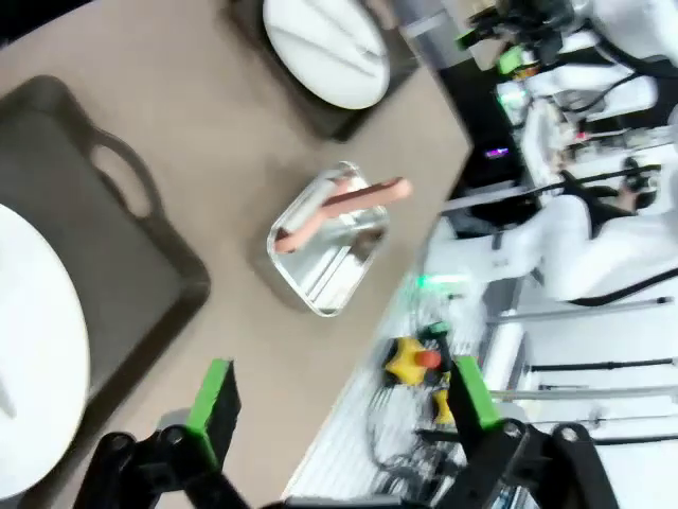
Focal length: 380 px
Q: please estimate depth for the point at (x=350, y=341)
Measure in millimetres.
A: 523 mm
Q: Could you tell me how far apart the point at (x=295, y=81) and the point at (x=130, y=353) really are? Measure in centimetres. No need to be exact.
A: 41 cm
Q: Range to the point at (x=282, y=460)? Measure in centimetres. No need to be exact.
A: 42 cm
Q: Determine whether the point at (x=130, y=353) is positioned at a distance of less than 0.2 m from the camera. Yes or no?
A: no
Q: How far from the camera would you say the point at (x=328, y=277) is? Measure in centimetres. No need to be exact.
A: 51 cm
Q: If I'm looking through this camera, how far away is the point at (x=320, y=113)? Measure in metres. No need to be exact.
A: 0.53 m
